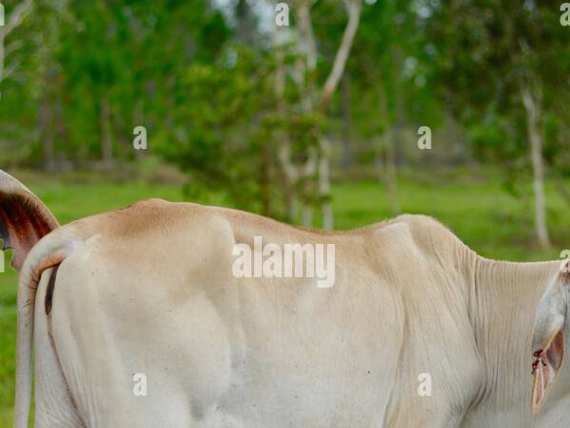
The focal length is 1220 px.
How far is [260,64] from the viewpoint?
63.4 feet

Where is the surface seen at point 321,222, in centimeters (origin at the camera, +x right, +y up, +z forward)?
(69, -17, 2330)

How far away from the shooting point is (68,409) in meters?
4.34

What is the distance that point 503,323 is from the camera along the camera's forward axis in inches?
190

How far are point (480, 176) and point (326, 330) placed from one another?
33525 millimetres

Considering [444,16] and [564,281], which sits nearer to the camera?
[564,281]

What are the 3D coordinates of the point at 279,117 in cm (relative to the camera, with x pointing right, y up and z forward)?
(-9, 144, 1850)

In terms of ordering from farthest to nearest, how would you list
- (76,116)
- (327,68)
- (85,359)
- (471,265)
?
(76,116)
(327,68)
(471,265)
(85,359)

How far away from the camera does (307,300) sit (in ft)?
14.5

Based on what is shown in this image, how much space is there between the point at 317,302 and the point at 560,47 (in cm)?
1867

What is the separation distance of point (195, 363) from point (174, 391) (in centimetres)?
12

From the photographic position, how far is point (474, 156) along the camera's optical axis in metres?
27.7

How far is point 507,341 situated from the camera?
4.80 meters

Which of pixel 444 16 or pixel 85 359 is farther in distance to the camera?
pixel 444 16

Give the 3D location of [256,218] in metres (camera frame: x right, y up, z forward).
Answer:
(-0.11, -0.02, 4.56)

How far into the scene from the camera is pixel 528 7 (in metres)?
22.1

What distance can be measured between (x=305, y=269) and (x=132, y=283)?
0.68 metres

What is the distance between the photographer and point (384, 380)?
4498 mm

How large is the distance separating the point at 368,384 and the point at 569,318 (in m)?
0.86

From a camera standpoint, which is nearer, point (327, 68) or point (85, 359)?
point (85, 359)

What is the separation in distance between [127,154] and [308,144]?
19.9 m

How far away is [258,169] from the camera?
1810 cm

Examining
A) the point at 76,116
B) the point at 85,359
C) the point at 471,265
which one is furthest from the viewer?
the point at 76,116
